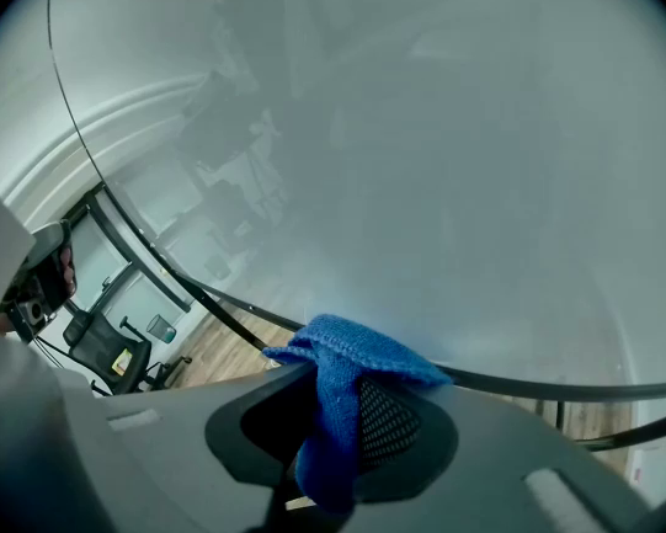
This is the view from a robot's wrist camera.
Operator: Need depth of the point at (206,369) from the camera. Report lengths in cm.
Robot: Approximately 115.0 cm.
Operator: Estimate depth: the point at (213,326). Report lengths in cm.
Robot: 151.0 cm.
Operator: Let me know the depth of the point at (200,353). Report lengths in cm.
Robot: The depth is 130.6 cm.
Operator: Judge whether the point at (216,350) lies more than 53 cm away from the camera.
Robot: Yes
